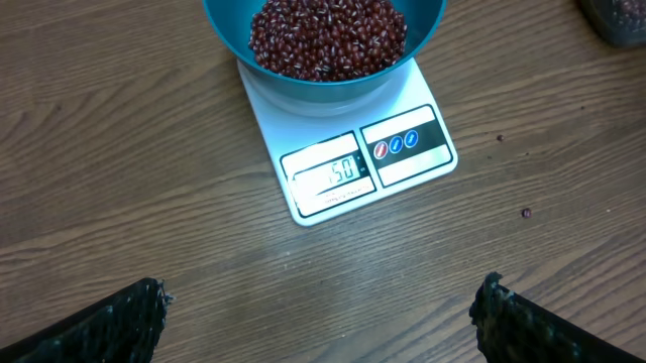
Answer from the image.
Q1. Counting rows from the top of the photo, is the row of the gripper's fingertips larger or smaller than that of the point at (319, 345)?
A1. smaller

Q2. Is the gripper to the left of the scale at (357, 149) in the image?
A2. yes

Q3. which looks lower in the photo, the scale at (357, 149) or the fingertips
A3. the fingertips

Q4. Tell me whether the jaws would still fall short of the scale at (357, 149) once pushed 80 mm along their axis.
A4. yes

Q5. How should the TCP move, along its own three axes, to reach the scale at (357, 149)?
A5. 29 mm right, 26 mm down and 193 mm forward

